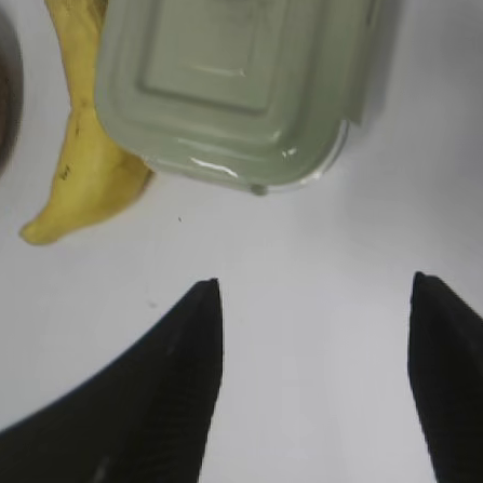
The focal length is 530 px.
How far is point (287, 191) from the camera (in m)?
0.25
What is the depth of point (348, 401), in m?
0.24
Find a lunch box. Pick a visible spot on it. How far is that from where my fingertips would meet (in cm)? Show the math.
Where the fingertips would meet: pixel (313, 315), depth: about 12.1 cm
Lunch box: pixel (242, 62), depth: about 19.3 cm
Forward = object depth - fingertip depth = 19.3 - 12.1 = 7.2 cm
Right of the fingertips: about -2.7 cm
Down from the fingertips: about -7.7 cm
Total distance = sqrt(forward^2 + right^2 + down^2) = sqrt(7.2^2 + (-2.7)^2 + (-7.7)^2) = 10.9 cm
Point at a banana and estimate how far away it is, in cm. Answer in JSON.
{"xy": [80, 148], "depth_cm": 23.7}
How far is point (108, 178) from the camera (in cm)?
24.3
